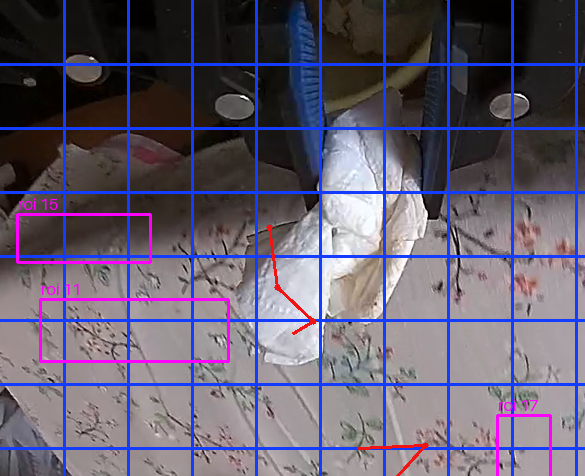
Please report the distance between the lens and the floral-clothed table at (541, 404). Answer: 18.9cm
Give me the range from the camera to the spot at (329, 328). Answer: 21.5cm
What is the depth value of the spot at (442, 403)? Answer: 21.1cm
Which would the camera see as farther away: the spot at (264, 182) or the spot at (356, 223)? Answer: the spot at (264, 182)
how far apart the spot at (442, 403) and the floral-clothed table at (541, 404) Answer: 4.5cm
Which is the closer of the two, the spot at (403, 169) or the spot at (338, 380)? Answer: the spot at (403, 169)
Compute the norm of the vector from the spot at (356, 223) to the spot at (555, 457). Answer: 17.8cm
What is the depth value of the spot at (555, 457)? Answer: 20.0cm
